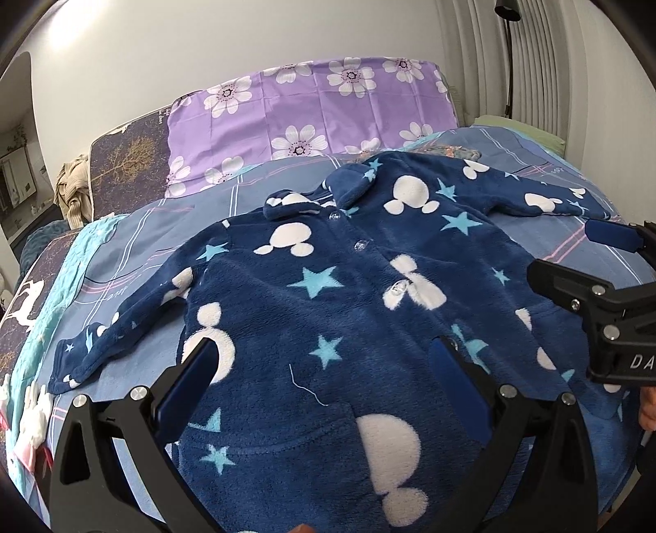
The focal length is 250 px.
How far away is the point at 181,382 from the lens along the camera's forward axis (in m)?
0.07

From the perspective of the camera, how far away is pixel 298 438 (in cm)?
13.9

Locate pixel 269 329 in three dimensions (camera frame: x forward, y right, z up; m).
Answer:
(0.212, -0.049, -0.055)

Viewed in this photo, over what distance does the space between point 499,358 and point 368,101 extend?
1.19 m

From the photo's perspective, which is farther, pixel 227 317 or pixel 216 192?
pixel 216 192

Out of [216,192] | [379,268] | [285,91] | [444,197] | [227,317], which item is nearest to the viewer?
[227,317]

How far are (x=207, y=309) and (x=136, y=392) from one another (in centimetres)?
18.2

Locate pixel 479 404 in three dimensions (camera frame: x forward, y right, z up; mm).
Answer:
(63, 51, -45)

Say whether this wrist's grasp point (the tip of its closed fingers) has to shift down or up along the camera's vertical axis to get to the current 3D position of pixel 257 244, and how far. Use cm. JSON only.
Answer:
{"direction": "up", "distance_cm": 6.6}

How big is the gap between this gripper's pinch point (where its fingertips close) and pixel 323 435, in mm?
77

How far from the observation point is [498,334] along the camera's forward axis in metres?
0.17

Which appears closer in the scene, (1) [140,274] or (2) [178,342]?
(2) [178,342]

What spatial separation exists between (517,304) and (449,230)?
13.2cm

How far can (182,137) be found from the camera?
2.953ft

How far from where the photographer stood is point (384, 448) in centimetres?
12.9

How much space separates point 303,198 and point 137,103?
1253 mm

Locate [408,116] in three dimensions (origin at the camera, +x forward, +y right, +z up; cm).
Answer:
(102.0, 40.6, 72.5)

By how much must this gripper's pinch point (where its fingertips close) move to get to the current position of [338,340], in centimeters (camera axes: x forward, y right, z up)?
(6.5, 1.1, -2.4)

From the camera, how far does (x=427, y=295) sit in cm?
21.9

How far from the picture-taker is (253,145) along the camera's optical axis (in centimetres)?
95.1

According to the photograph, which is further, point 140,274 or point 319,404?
point 140,274

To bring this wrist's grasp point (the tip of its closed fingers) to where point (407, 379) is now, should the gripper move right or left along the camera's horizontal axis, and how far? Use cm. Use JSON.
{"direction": "right", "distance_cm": 5.9}

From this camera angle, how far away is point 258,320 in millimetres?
220

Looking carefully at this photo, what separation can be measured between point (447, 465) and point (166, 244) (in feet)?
1.94

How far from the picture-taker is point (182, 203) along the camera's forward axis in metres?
0.72

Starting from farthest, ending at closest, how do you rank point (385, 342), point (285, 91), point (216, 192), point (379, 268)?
point (285, 91) → point (216, 192) → point (379, 268) → point (385, 342)

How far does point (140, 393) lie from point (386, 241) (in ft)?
0.96
